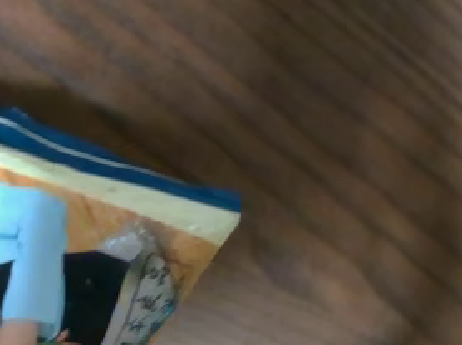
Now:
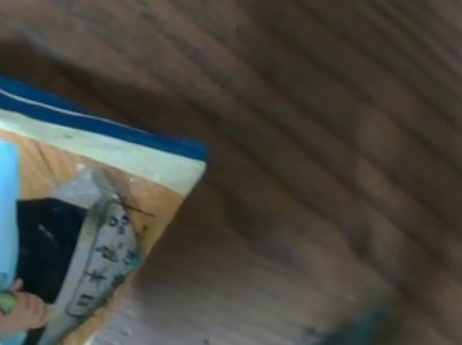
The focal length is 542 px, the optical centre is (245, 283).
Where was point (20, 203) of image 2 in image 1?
[67, 256]
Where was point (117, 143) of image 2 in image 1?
[157, 196]
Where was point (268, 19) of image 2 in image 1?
[296, 65]
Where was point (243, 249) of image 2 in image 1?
[266, 286]
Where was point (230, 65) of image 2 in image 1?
[258, 109]
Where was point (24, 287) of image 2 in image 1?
[69, 337]
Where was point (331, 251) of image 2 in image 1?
[350, 288]
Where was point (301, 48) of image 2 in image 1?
[327, 94]
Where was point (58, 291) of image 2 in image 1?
[101, 340]
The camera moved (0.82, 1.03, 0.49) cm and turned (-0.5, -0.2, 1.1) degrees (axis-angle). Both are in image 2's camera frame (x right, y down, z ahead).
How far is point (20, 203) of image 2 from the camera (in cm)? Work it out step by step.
In image 1: (67, 256)
Lens distortion: small
Corrected for the turn = (67, 256) rotated by (0.5, 0.2, -1.1) degrees = (68, 255)
Disparity in y = 255 - 203 = 52 px
Pixels from centre = 255 - 283 = -28 px
Depth = (focal length * move down - pixels from centre * move ahead) / disparity = (542 * 1.03 - (-28) * 0.49) / 52 = (558.26 - (-13.72)) / 52 = 571.98 / 52 = 11.0 cm
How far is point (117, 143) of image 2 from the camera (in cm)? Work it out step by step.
In image 1: (157, 196)
Lens distortion: small
Corrected for the turn = (157, 196) rotated by (0.5, 0.2, -1.1) degrees = (157, 193)
Disparity in y = 193 - 143 = 50 px
Pixels from centre = 193 - 283 = -90 px
Depth = (focal length * move down - pixels from centre * move ahead) / disparity = (542 * 1.03 - (-90) * 0.49) / 50 = (558.26 - (-44.1)) / 50 = 602.36 / 50 = 12.0 cm
